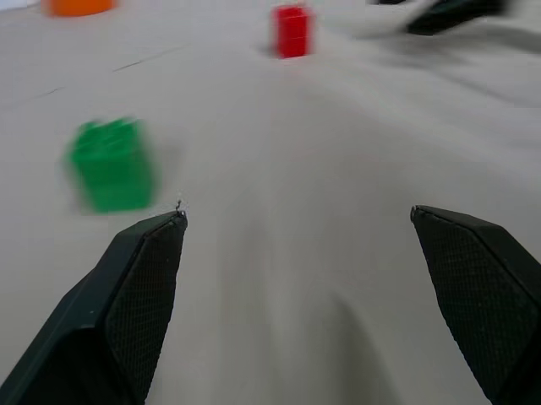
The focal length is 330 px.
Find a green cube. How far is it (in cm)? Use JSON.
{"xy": [110, 158], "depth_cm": 16.3}
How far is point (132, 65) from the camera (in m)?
0.342
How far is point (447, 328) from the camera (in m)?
0.123
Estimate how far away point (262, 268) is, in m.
0.157
